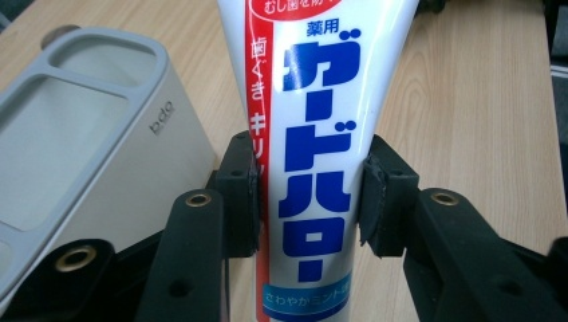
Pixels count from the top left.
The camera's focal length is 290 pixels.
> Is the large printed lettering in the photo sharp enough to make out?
Yes, the large lettering is clear and easy to make out.
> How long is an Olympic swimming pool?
50 metres
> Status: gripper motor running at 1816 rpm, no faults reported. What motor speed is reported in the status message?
1816 rpm
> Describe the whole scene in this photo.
A black gripper holds a white toothpaste tube with Japanese writing above a light wood-look table. A pale container with several compartments stands on the table to the left.
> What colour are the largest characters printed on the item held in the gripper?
Dark blue
> Given the spot at pixel (174, 77) and the spot at pixel (127, 124), return the one closer to the camera.
The spot at pixel (127, 124) is closest.
> Now determine: the toothpaste tube @ (315, 146) or the grey holder @ (81, 154), which is farther from the camera?
The grey holder is more distant.
